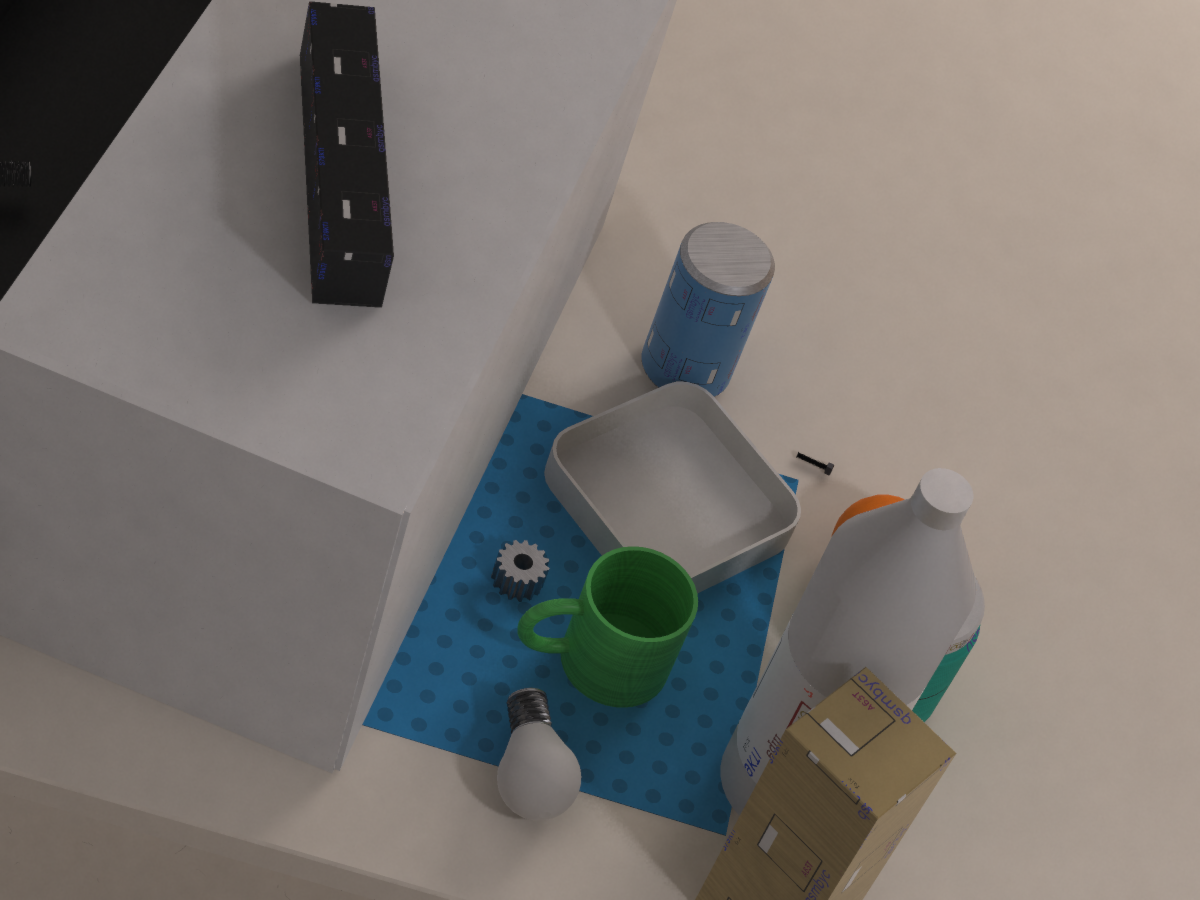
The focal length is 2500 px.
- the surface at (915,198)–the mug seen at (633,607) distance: 0.5 metres
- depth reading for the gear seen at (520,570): 1.6 metres
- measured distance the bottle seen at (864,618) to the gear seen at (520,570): 0.3 metres
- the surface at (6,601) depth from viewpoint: 1.5 metres
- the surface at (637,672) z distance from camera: 1.6 metres
